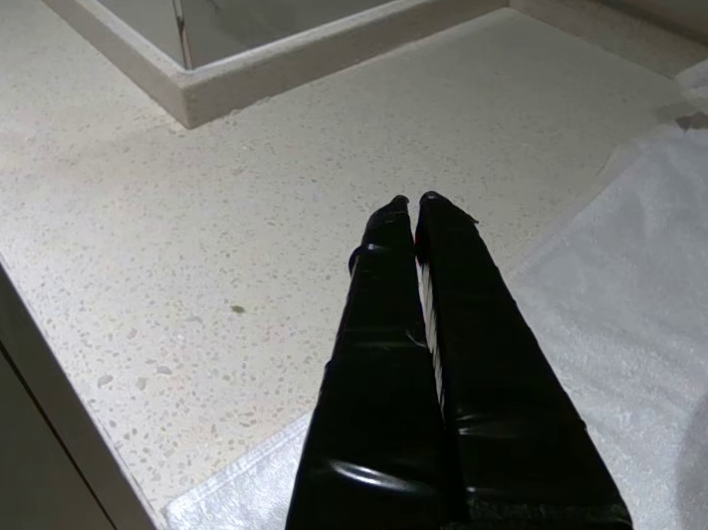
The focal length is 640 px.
Checking: how far is the surface at (329, 276) from my camera right now?
[A] 0.631 metres
[B] 0.985 metres
[C] 0.405 metres
[D] 0.259 metres
=> [C]
Tell me which of the surface at (358, 143) and the surface at (264, 440) is more distant from the lens.
[A] the surface at (264, 440)
[B] the surface at (358, 143)
=> [B]
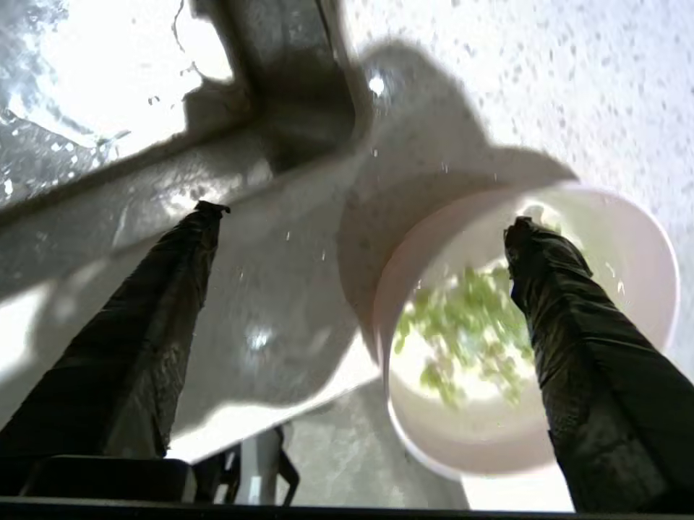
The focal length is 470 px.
Checking: how far is the surface at (359, 154) from my camera right now?
[A] 0.337 metres
[B] 0.172 metres
=> [B]
Tell me which of the surface at (564, 170) and the surface at (358, 120) is more distant from the lens.
[A] the surface at (358, 120)
[B] the surface at (564, 170)
=> [B]
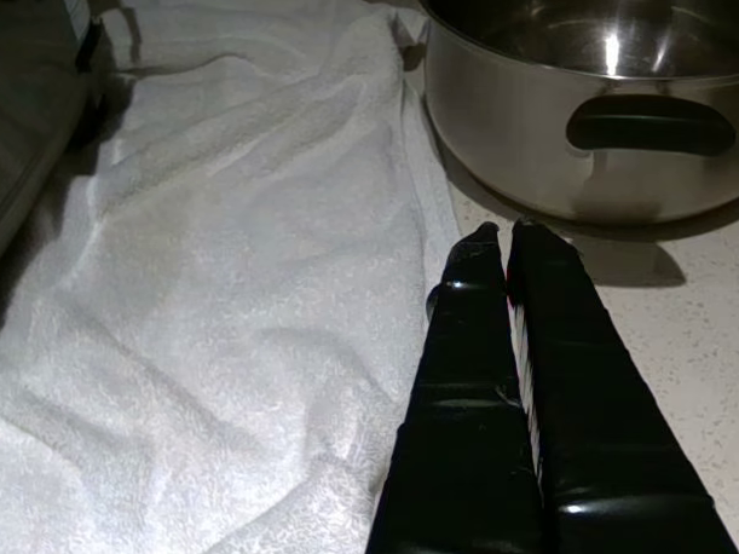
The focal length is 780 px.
Checking: how far is the surface at (708, 336) from my camera right now?
[A] 0.380 metres
[B] 0.227 metres
[C] 0.136 metres
=> [A]
Tell me which of the surface at (335, 392) and the surface at (519, 191) is more distant from the lens.
[A] the surface at (519, 191)
[B] the surface at (335, 392)
=> [A]
